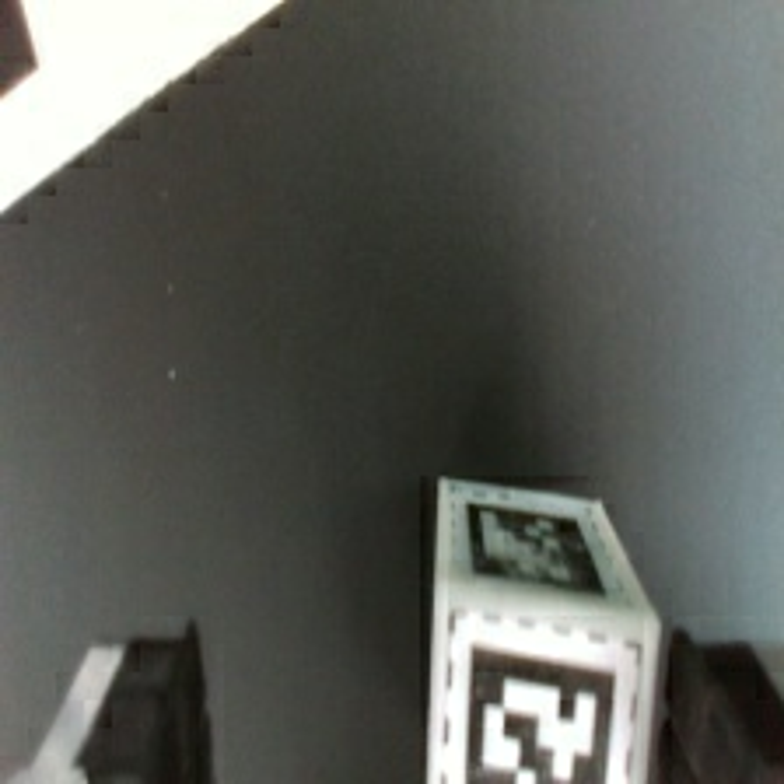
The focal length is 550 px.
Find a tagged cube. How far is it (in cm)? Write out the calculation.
Position in the image: (544, 649)
Opposite edges: (432, 631), (656, 639)
Apparent size = √((656 - 432)² + (639 - 631)²) = 224 px
Physical size ≈ 3.0 cm
Depth = focal length · physical size / apparent size = 550 · 3.0 / 224 = 7.4 cm
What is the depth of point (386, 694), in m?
0.11
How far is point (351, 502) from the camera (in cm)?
10.9
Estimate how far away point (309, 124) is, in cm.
10.3
